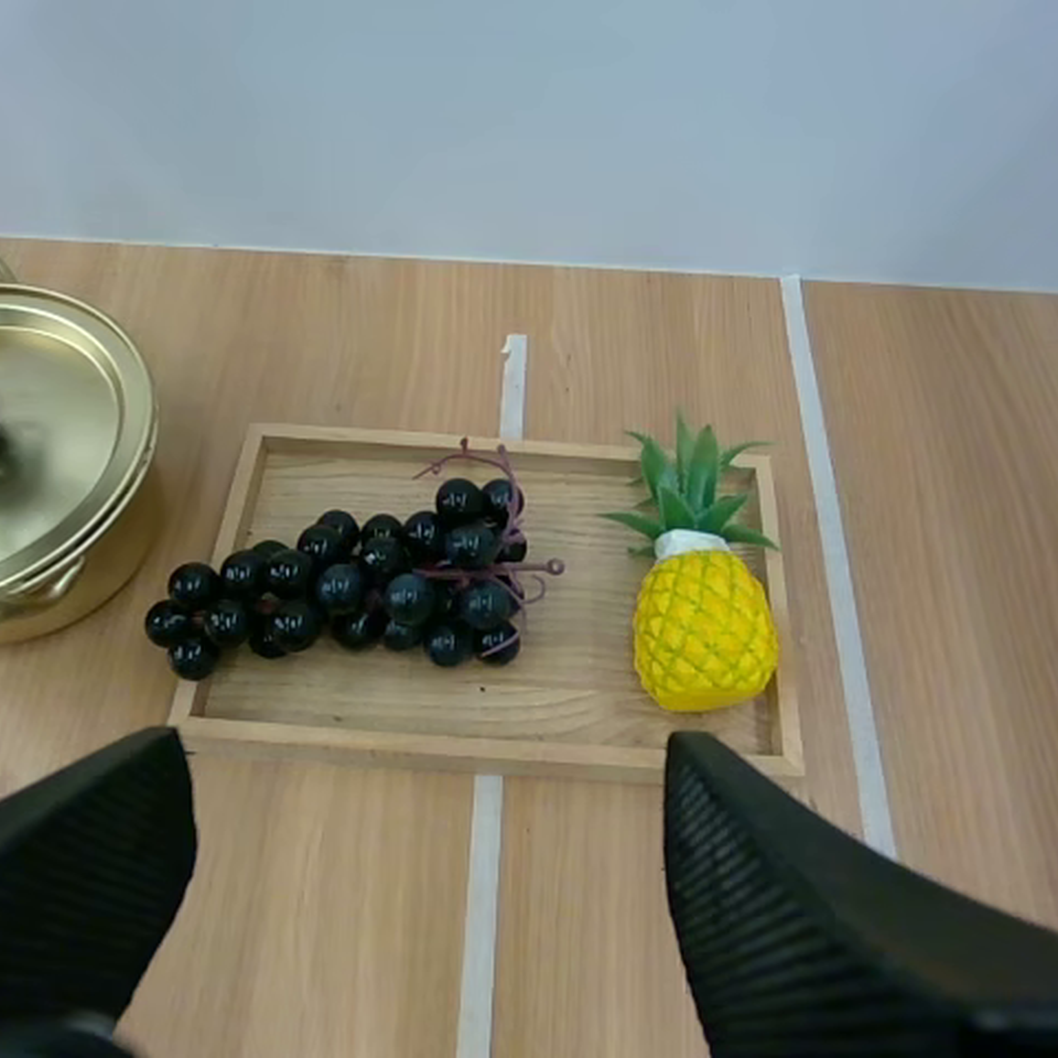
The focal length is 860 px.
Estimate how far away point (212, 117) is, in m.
0.445
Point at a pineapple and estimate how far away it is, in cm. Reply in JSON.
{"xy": [706, 638], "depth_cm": 33.1}
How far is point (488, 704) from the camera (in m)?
0.374
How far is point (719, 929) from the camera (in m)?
0.091
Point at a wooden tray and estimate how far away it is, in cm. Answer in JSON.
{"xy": [569, 710], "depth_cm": 37.4}
